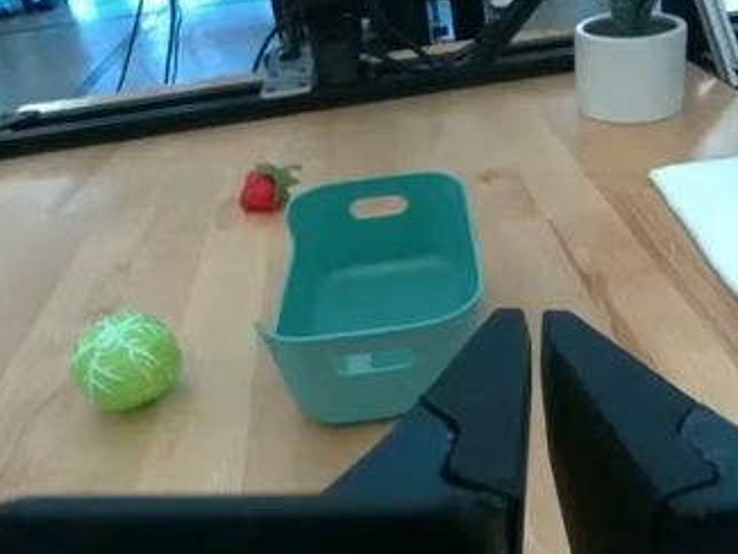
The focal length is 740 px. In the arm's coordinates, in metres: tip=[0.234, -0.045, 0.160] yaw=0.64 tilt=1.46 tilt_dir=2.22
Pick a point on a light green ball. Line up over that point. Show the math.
Light green ball: at (126, 357)
Going straight down, the gripper lands: below the picture
Error right in the picture ≈ -0.193 m
Error up in the picture ≈ 0.198 m
Picture right, in the arm's axes = (cos(yaw), sin(yaw)) = (cos(0.64), sin(0.64)) = (0.802, 0.597)
Picture up, in the arm's axes = (-sin(yaw), cos(yaw)) = (-0.597, 0.802)
Move = error right * picture right + error up * picture up = -0.193 * (0.802, 0.597) + 0.198 * (-0.597, 0.802) = (-0.273, 0.044) m
Goal = tip + move = (0.234, -0.045) + (-0.273, 0.044) = (-0.039, -0.001) m
Length of the move = sqrt((-0.273)^2 + 0.044^2) = 0.277 m
Lined up before the move (within 0.02 m)? 0.277 >= 0.02, so no
